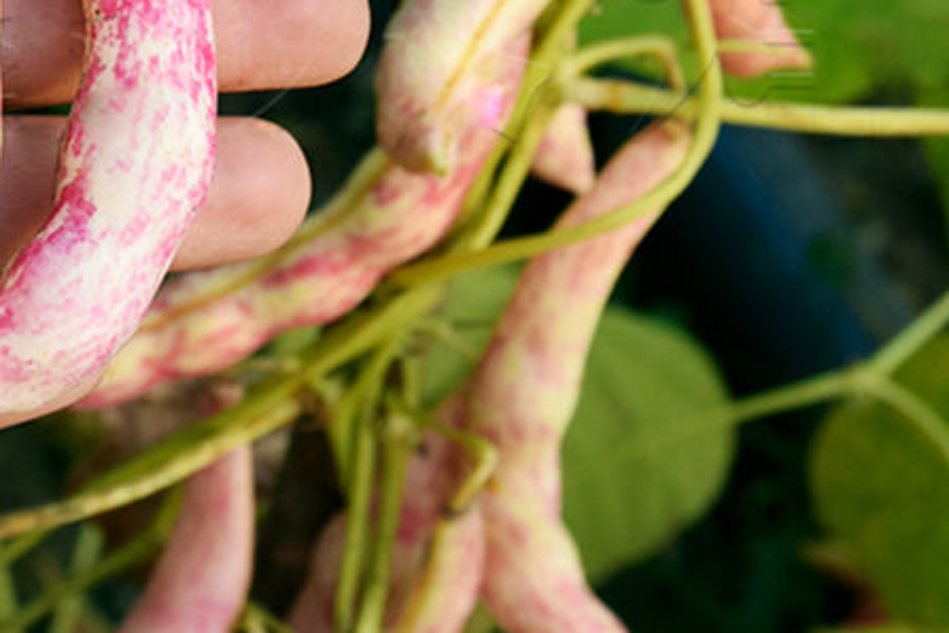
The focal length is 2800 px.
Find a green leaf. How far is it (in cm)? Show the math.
Location: (614, 423)
Opposite edges: (461, 275), (705, 510)
Span in pixels = sqrt((705 - 461)**2 + (510 - 275)**2) = 339 px
Real span ~ 5.4 cm
Depth = focal length * real span / span in pixels = 2800 * 5.4 / 339 = 44.6 cm
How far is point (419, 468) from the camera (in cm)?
36.8
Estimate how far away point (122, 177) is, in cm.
30.5
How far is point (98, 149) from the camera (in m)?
0.31
